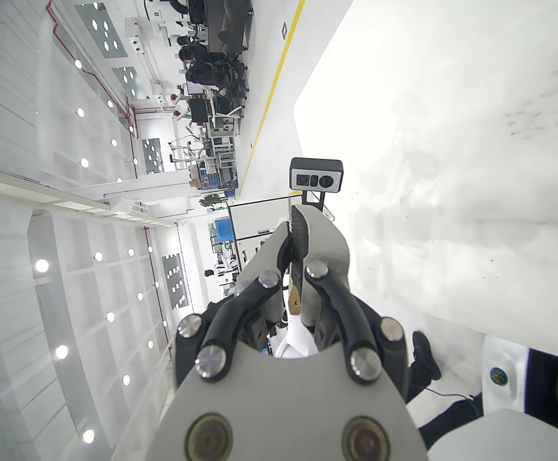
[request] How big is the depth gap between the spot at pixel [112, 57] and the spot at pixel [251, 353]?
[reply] About 4.3 m
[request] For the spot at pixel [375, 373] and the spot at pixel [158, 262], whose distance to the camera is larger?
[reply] The spot at pixel [158, 262]
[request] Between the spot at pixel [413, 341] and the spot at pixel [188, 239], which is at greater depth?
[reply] The spot at pixel [188, 239]
